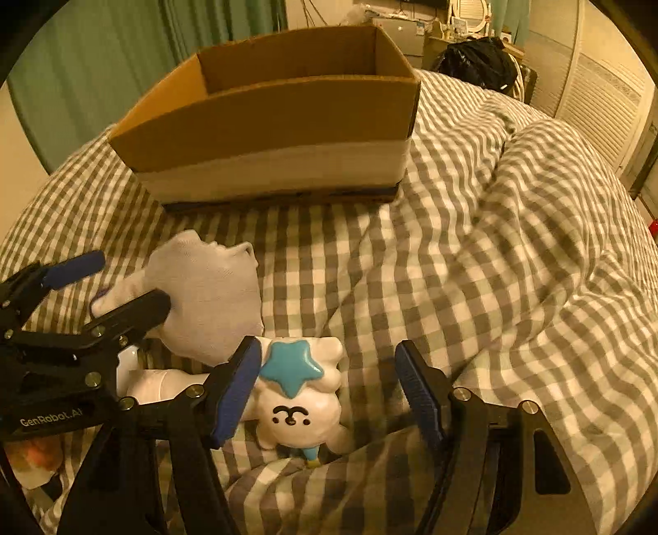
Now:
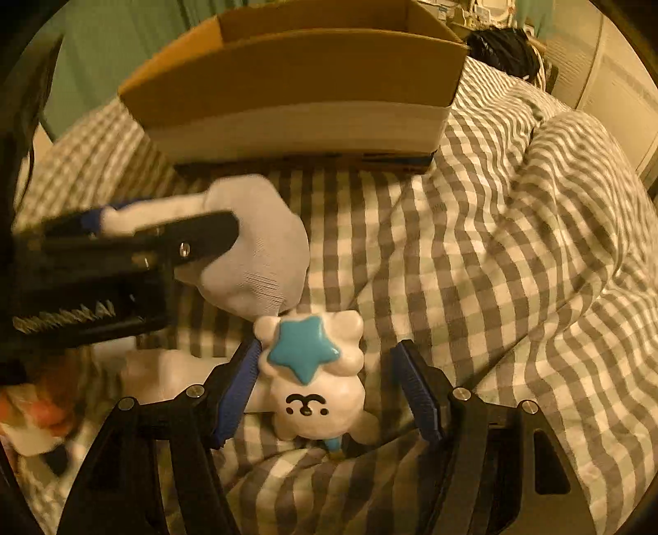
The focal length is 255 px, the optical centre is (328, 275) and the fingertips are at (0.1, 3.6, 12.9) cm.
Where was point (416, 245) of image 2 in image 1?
[378, 271]
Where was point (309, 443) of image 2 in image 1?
[291, 453]
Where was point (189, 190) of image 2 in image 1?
[177, 228]
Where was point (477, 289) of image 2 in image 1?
[437, 308]
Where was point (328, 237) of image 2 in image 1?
[303, 267]
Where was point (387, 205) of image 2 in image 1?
[356, 235]
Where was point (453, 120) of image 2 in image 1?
[421, 145]
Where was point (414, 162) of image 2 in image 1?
[381, 193]
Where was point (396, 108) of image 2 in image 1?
[360, 147]
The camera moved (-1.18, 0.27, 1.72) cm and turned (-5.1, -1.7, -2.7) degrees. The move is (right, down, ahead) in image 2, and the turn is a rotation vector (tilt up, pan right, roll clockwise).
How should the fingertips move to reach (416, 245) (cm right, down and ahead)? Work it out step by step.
In image 1: (378, 271)
Lens distortion: too large to triangulate
Estimated depth ≈ 13.3 cm
Right of the camera ≈ 4.8 cm
Down from the camera ≈ -1.7 cm
Offset = (right, down, depth) − fingertips = (4.8, -1.7, 13.3) − (0.1, 3.6, 12.9) = (4.7, -5.3, 0.4) cm
Between the fingers? no
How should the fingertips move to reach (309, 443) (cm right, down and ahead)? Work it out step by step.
In image 1: (291, 453)
Lens distortion: too large to triangulate
Estimated depth ≈ 11.2 cm
Right of the camera ≈ -1.0 cm
Down from the camera ≈ 8.8 cm
Offset = (right, down, depth) − fingertips = (-1.0, 8.8, 11.2) − (0.1, 3.6, 12.9) = (-1.1, 5.2, -1.7) cm
Between the fingers? no
